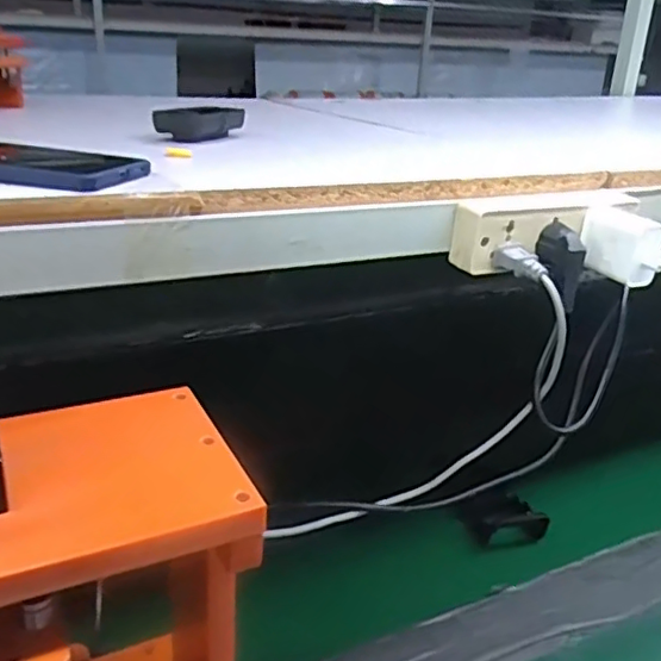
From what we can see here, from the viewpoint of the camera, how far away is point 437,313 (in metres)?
1.52

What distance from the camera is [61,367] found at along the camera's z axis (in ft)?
3.70

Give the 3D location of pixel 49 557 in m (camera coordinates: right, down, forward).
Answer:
(-0.112, 0.091, 0.280)

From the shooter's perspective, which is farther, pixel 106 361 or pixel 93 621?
pixel 106 361

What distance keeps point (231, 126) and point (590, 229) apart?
36.7 centimetres

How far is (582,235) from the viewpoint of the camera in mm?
567

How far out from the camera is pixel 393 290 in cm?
146.8

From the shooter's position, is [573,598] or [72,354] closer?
[573,598]

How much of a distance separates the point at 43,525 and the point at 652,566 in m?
0.73

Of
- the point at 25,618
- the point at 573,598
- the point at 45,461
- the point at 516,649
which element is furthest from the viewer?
the point at 573,598

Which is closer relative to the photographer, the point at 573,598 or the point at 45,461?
the point at 45,461

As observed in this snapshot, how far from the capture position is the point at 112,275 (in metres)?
0.43

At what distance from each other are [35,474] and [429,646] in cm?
47.4

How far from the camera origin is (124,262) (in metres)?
0.44

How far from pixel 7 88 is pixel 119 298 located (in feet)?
1.14

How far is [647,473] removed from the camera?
1.00 metres

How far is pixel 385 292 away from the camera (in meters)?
1.46

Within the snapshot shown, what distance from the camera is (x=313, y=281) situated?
1361 mm

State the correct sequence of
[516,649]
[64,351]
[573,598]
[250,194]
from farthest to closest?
[64,351] → [573,598] → [516,649] → [250,194]

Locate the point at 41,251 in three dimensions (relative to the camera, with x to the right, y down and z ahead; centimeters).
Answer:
(-15.7, -4.3, 37.9)

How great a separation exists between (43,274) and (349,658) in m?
0.47

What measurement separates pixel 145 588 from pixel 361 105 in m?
0.87

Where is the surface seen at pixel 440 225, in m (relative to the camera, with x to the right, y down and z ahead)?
(0.084, -0.081, 0.539)
